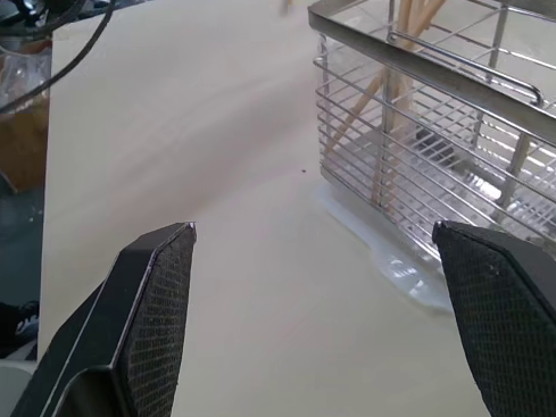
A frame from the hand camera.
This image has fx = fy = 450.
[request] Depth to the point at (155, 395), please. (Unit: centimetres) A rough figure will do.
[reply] Somewhere near 7 cm.
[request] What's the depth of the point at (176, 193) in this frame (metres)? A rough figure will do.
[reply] I'd say 0.36 m.
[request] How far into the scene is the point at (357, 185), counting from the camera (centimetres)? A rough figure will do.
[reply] 33 cm from the camera.
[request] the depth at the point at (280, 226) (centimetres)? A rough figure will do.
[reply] 32 cm from the camera.
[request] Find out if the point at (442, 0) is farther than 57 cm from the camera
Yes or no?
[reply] no
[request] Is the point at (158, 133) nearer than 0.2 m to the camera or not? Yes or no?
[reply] no
